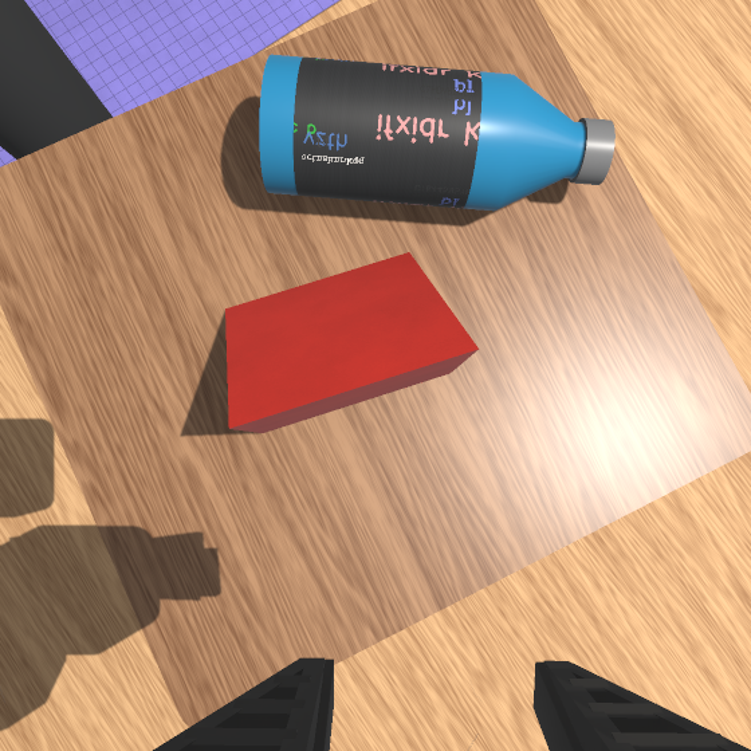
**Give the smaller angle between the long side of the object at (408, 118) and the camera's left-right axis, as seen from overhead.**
Approx. 4 degrees.

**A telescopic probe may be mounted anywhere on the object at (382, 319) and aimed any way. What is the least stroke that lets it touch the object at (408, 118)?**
Approx. 25 mm.

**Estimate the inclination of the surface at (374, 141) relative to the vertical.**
Approx. 58 degrees.

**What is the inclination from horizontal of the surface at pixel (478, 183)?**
Approx. 61 degrees.

